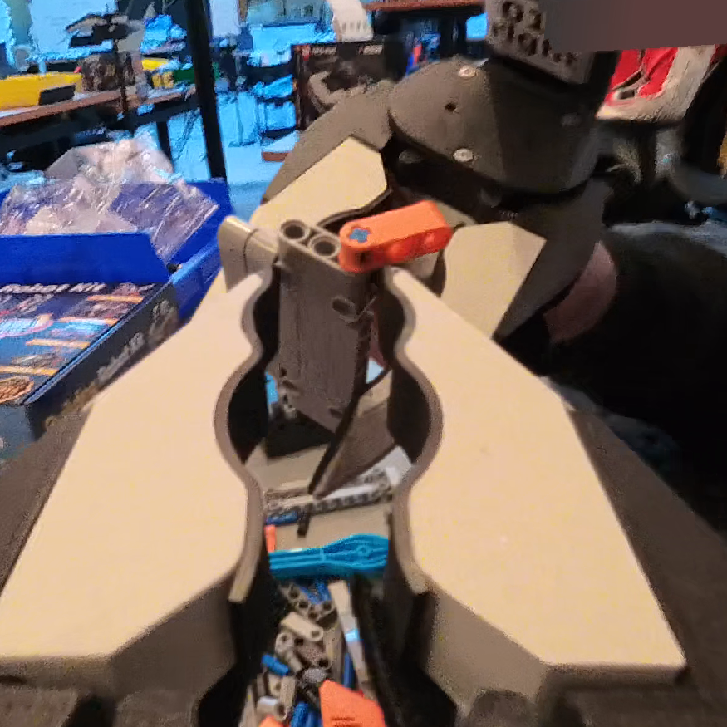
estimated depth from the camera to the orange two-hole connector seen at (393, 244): 13.4 centimetres.
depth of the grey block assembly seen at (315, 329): 15.3 centimetres.
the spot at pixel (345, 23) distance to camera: 216.4 centimetres.
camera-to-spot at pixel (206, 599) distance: 6.9 centimetres.
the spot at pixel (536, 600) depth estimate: 7.0 centimetres.
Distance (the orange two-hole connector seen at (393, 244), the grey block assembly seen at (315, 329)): 3.0 centimetres.
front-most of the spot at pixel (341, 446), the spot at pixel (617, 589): The spot at pixel (617, 589).
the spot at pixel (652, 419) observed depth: 39.2 centimetres.
